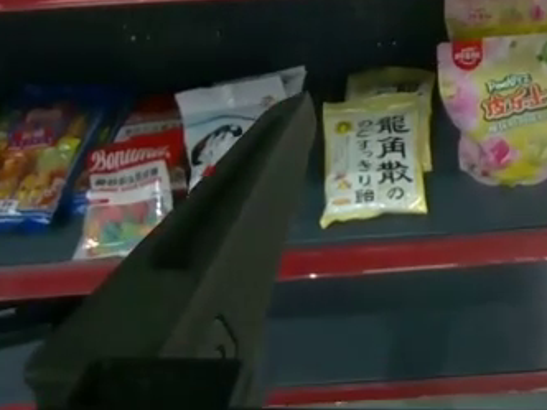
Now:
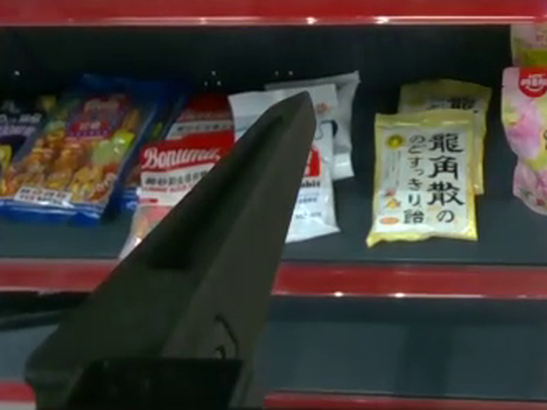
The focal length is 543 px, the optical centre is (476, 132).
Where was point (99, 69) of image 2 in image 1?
[39, 79]
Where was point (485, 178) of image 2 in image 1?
[432, 156]
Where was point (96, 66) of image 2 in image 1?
[35, 76]
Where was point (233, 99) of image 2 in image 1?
[179, 98]
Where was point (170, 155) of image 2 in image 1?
[118, 156]
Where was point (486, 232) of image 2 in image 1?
[436, 206]
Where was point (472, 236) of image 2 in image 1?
[422, 210]
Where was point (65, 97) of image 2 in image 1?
[5, 110]
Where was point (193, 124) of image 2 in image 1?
[141, 125]
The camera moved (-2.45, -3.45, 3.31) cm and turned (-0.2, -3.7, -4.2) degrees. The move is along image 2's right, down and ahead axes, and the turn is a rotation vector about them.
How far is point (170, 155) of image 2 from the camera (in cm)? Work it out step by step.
In image 1: (118, 156)
Lens distortion: small
Corrected for the turn = (118, 156) rotated by (0.2, 3.7, 4.2) degrees = (166, 129)
Shift in y = 129 − 155 = -26 px
Pixels from centre = 129 − 132 = -3 px
Depth = (focal length × move down − pixels from centre × move ahead) ÷ shift = (543 × (-3.45) − (-3) × 3.31) ÷ (-26) = (-1873.35 − (-9.93)) ÷ (-26) = -1863.42 ÷ (-26) = 71.7 cm
